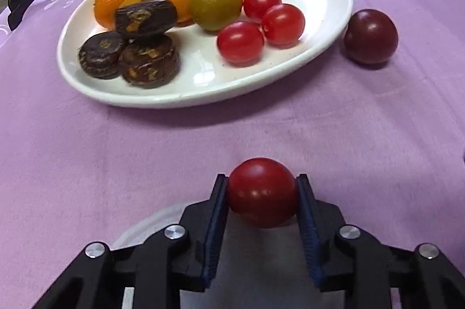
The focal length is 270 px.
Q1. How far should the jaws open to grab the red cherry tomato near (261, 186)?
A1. 30 mm.

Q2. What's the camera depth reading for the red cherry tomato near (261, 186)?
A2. 105 mm.

